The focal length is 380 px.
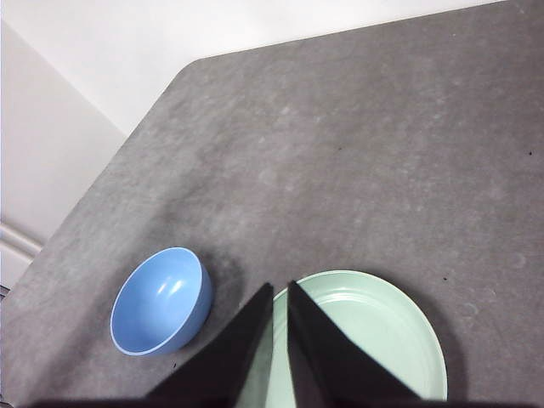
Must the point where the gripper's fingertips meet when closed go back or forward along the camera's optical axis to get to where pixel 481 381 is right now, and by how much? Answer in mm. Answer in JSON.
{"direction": "forward", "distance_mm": 185}

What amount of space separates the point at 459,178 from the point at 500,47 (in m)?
0.219

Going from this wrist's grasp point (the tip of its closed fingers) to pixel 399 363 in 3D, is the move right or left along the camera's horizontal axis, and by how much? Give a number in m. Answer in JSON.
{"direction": "right", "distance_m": 0.107}

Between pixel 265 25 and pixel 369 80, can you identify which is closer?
pixel 369 80

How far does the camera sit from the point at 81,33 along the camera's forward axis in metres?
1.003

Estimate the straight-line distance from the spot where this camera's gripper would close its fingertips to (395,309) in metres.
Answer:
0.268

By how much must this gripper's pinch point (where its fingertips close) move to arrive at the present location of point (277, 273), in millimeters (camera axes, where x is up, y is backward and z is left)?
(-56, -341, 3)

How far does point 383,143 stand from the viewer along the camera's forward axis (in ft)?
1.661

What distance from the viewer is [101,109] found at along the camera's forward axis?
126.3 cm

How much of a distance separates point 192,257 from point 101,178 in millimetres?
458

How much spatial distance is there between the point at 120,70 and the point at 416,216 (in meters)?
0.966

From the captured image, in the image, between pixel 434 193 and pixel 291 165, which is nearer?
pixel 434 193

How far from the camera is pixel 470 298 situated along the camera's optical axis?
0.347 metres

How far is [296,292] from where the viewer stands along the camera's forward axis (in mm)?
113

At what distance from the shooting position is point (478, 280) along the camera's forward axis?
0.352 meters

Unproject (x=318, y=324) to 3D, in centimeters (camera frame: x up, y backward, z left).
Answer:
(-2.9, -9.2, -0.9)

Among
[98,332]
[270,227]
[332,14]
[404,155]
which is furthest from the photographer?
[332,14]

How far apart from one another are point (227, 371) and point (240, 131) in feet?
2.084

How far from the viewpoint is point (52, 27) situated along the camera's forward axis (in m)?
1.015

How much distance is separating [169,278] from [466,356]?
1.199 feet

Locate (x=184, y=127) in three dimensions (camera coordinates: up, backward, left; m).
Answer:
(0.155, -0.793, 0.196)

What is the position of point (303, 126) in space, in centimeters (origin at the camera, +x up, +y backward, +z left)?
(12.2, -60.8, -4.0)

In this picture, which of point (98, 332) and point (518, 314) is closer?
point (518, 314)

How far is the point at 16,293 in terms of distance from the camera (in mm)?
721

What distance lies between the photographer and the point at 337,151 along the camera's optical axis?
538 mm

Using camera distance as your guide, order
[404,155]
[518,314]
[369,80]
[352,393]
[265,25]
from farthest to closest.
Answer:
[265,25]
[369,80]
[404,155]
[518,314]
[352,393]

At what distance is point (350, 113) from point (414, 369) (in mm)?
367
